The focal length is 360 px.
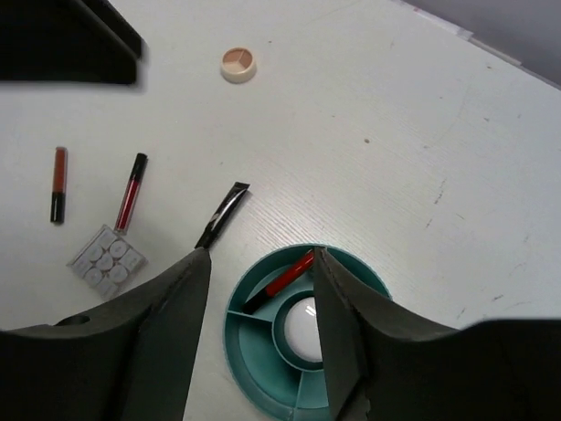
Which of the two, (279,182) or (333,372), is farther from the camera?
(279,182)

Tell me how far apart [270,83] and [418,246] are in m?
0.29

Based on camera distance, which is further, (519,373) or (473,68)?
(473,68)

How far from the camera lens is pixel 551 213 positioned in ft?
1.37

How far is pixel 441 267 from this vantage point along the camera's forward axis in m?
0.40

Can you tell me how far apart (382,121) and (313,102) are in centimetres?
9.3

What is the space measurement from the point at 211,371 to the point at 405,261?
245 mm

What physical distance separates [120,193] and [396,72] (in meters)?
0.40

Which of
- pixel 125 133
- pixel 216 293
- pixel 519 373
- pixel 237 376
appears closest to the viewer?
pixel 519 373

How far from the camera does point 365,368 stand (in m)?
0.06

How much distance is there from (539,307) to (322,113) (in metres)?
0.34

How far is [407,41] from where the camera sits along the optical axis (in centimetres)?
50.9

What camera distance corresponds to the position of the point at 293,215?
1.412ft

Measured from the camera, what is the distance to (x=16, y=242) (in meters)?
0.43

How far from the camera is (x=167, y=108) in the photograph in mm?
488

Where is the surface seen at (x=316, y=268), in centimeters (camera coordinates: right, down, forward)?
(1.4, 2.2, 13.5)

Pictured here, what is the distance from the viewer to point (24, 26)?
0.13m

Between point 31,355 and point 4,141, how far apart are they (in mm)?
570

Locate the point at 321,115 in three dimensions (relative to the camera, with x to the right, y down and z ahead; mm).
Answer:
(53, -125, 475)

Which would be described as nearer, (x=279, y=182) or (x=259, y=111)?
(x=279, y=182)

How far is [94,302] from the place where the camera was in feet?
1.33

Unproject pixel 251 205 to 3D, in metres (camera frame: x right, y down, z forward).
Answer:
(-0.035, -0.005, 0.436)

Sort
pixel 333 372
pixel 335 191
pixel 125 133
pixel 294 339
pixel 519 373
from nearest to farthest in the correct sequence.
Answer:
1. pixel 519 373
2. pixel 333 372
3. pixel 294 339
4. pixel 335 191
5. pixel 125 133
